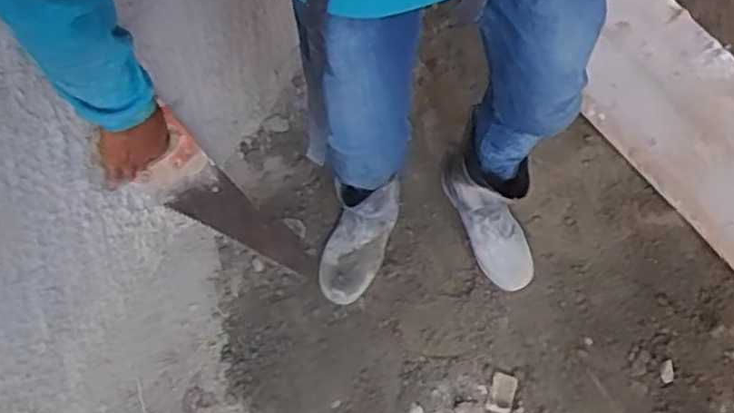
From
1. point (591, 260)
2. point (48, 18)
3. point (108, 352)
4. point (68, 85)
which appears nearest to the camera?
point (48, 18)

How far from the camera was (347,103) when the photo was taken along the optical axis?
0.710m

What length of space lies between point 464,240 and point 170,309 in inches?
21.08

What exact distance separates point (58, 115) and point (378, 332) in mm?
653

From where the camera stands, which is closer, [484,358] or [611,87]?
[484,358]

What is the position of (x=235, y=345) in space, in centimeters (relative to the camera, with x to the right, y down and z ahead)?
(-22.9, 24.2, 116.9)

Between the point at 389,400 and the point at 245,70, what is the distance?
620mm

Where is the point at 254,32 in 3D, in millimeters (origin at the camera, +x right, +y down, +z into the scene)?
(-187, -290, 1109)

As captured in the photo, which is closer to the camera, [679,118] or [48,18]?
[48,18]

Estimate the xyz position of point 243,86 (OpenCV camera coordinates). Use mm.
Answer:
(-214, -208, 1161)

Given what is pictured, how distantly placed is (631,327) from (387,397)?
452 millimetres

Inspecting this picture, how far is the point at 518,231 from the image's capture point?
1.198 m

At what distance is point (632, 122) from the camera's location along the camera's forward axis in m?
1.274

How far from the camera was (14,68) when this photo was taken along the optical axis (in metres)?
0.669

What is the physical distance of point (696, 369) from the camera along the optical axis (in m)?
1.144

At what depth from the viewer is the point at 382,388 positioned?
45.66 inches

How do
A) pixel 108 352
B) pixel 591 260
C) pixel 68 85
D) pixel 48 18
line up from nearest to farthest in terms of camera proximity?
pixel 48 18 < pixel 68 85 < pixel 108 352 < pixel 591 260

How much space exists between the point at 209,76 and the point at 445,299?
0.560 meters

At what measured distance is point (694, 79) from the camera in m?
1.298

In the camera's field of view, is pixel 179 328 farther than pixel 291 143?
No

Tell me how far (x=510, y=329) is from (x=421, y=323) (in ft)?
0.522

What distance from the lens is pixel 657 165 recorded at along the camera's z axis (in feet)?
4.065

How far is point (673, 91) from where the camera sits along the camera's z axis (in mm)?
1298
